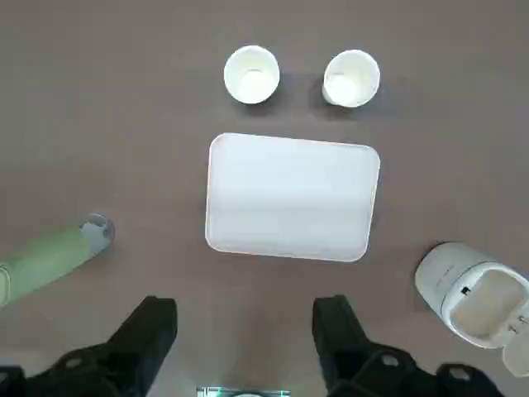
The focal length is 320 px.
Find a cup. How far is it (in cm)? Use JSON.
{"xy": [252, 74], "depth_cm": 55.1}
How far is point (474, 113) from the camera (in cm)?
56.0
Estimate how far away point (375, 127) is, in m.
0.57
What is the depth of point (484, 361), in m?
0.65
